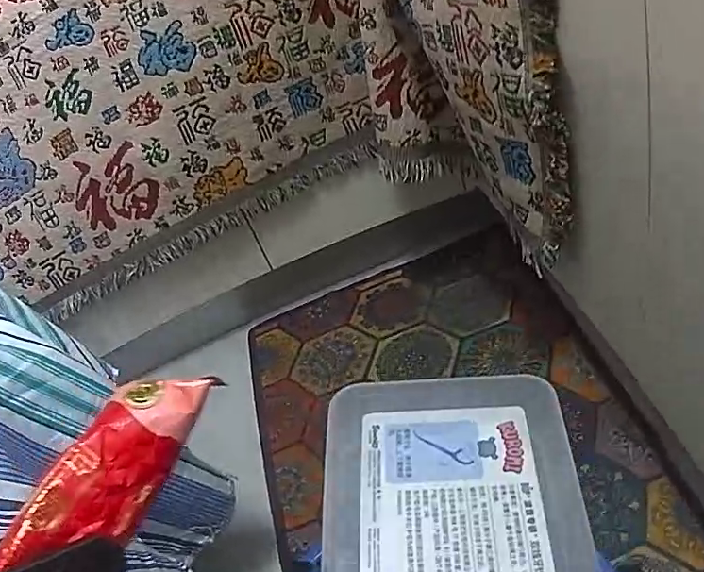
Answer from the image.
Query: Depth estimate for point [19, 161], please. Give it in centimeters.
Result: 71.2 cm.
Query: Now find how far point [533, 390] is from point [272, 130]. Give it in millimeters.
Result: 711 mm.
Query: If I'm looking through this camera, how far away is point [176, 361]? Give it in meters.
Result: 1.014 m.
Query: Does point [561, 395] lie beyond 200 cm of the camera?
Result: Nope.
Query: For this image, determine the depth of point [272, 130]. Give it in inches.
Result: 31.3 in.
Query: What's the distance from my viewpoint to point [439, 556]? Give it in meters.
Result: 0.115 m.
